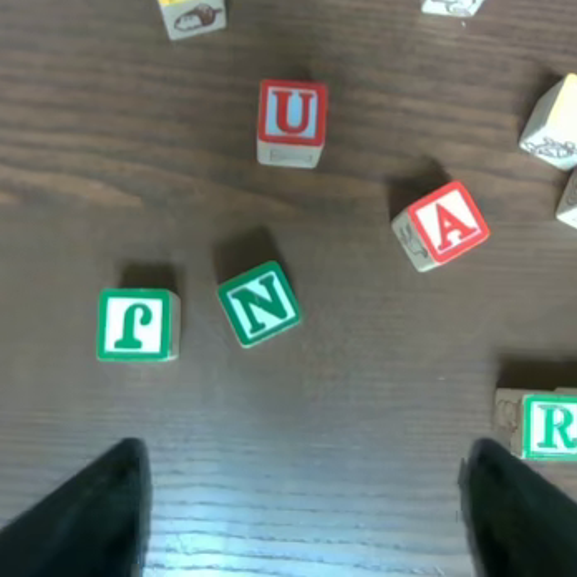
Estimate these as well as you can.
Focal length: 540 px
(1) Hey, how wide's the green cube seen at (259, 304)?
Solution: 2.9 cm
